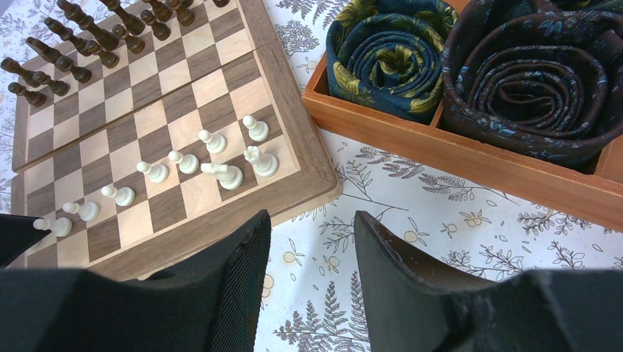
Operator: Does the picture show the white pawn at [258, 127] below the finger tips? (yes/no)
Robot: No.
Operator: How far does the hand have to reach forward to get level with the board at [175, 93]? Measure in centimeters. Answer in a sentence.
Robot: Depth-wise, along the approach, the board at [175, 93] lies in front of the fingers by 15.7 cm.
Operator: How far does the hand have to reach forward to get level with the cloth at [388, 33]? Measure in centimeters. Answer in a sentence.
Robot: Depth-wise, along the approach, the cloth at [388, 33] lies in front of the fingers by 14.0 cm.
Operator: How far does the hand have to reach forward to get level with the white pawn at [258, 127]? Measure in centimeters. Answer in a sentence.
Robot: Depth-wise, along the approach, the white pawn at [258, 127] lies in front of the fingers by 10.1 cm.
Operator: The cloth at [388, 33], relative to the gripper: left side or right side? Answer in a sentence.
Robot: The lateral correction needed for the cloth at [388, 33] is to the right.
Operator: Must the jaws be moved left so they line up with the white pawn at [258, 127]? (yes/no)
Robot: yes
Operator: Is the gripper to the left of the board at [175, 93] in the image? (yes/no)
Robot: no
